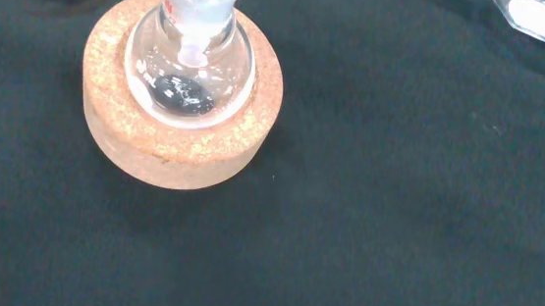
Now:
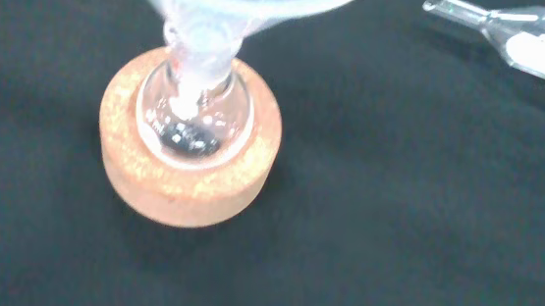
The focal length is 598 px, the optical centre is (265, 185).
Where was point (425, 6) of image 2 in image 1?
out of view
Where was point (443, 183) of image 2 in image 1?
[444, 149]
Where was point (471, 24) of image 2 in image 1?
out of view
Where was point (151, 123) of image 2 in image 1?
[141, 75]
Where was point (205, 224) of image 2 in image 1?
[199, 186]
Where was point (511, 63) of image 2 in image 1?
[513, 24]
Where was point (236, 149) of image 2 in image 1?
[235, 108]
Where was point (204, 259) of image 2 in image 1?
[197, 224]
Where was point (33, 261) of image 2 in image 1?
[10, 224]
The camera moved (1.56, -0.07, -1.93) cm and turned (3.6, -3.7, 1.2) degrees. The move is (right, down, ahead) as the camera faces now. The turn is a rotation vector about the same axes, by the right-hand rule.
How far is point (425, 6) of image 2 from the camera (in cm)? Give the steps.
Same point in image 1: out of view, so can't triangulate
Estimated depth ~ 35.4 cm
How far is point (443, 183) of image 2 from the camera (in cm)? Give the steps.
Same point in image 1: (444, 149)
Lens distortion: small
With the camera's turn undone = (444, 149) rotated by (-3.6, 3.7, -1.2) degrees = (486, 182)
Shift in x = 486 - 443 = 43 px
Pixels from centre = 486 - 265 = 221 px
Depth = (focal length * move right - pixels from centre * move ahead) / shift = (598 * 1.56 - 221 * (-1.93)) / 43 = (932.88 - (-426.53)) / 43 = 1359.41 / 43 = 31.6 cm
